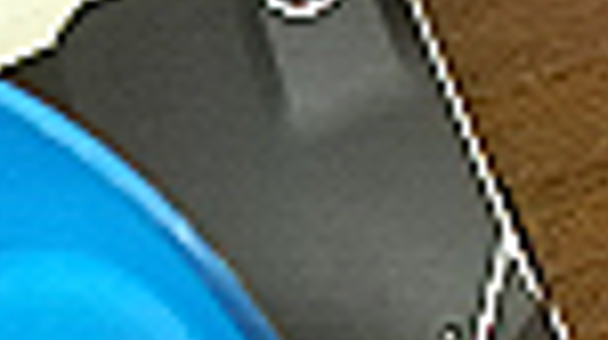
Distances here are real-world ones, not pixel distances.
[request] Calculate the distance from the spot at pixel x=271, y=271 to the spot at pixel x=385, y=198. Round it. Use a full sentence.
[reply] Measured in 3D, the distance from the spot at pixel x=271, y=271 to the spot at pixel x=385, y=198 is 8cm.
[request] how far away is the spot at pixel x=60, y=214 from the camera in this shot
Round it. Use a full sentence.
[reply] The distance from the camera to the spot at pixel x=60, y=214 is 15cm.
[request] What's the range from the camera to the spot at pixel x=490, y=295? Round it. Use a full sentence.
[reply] From where the picture was taken, the spot at pixel x=490, y=295 is about 40cm away.
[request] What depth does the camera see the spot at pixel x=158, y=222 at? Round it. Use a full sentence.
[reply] The scene depth at the spot at pixel x=158, y=222 is 12cm.
